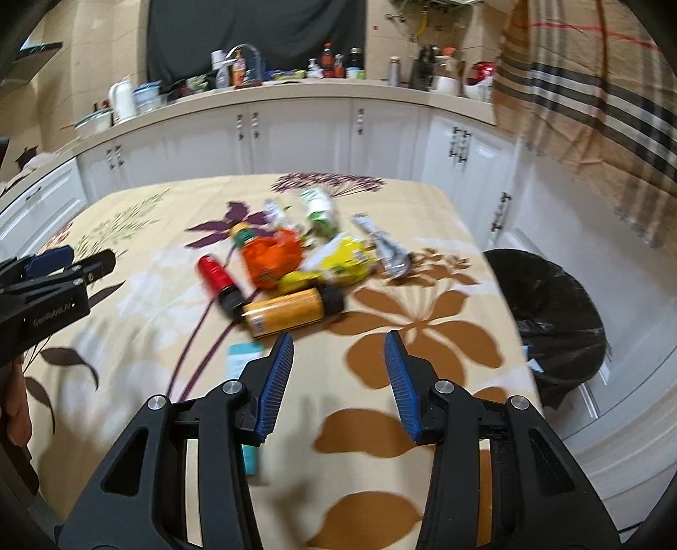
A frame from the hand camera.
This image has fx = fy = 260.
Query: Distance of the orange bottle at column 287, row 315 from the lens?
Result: About 166 mm from the camera.
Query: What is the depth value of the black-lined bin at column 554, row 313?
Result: About 367 mm.
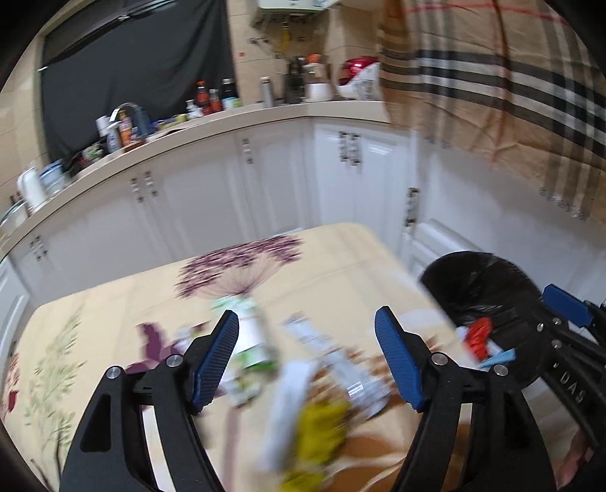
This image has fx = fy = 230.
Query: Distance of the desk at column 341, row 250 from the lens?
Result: About 288 mm from the camera.
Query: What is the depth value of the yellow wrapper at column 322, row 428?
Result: About 110 mm.
